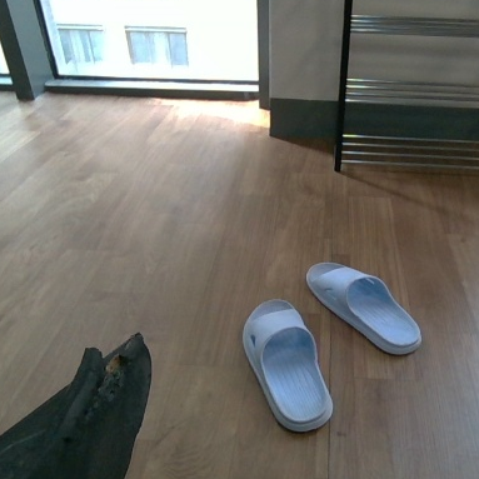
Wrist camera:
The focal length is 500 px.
Determine whether the slides is wider than 200 mm. (yes/no) -> no
What's the camera's distance to the slides? -> 723 mm
